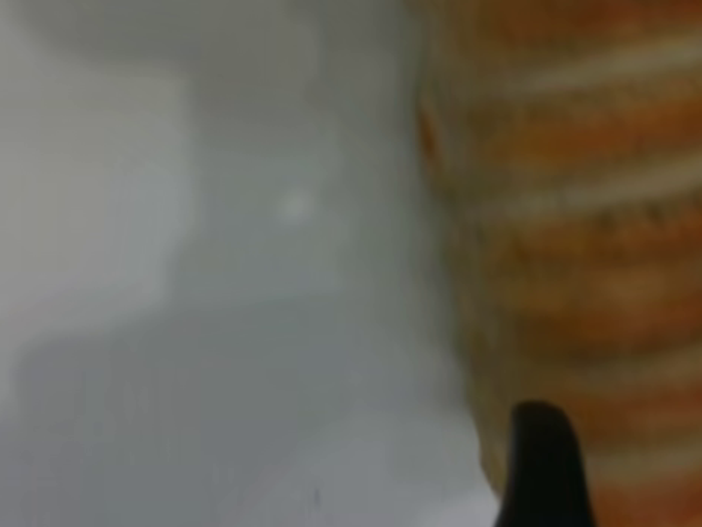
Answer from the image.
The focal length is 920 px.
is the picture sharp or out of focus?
out of focus
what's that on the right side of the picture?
something orange-brown with pale stripes
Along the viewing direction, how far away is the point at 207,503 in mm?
It's about 196 millimetres away.
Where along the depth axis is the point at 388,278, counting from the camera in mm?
The depth is 192 millimetres.
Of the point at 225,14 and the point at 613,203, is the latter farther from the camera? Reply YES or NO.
NO
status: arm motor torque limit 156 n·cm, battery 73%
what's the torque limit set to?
156 n·cm
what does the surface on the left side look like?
it's a smooth, pale grey-white surface with soft shadows across it.
